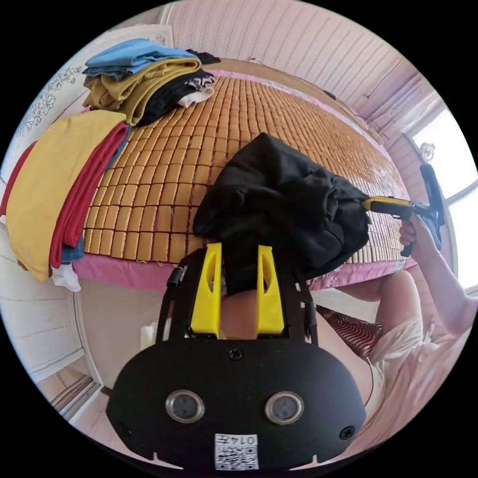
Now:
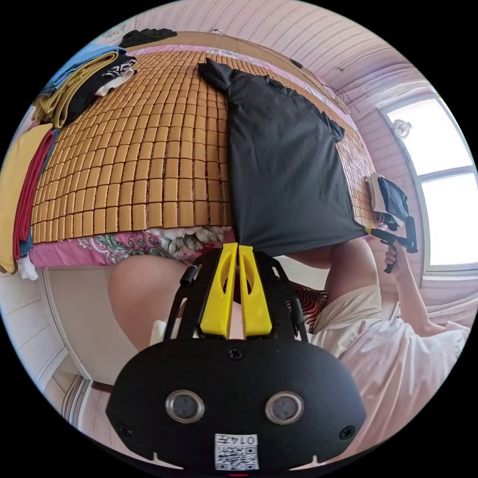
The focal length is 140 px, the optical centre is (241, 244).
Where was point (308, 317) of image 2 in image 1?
[367, 348]
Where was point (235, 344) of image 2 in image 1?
on the gripper
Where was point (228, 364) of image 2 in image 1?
on the gripper
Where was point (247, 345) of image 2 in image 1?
on the gripper
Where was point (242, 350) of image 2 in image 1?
on the gripper
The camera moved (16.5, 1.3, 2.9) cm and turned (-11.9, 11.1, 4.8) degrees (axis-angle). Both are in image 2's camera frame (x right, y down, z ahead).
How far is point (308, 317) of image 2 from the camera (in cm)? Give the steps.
In image 1: (367, 348)
Lens distortion: too large to triangulate
Depth by eye ≈ 36.1 cm
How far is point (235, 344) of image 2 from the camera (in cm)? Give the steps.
In image 1: it moves with the camera, so can't triangulate
Depth by eye ≈ 4.9 cm
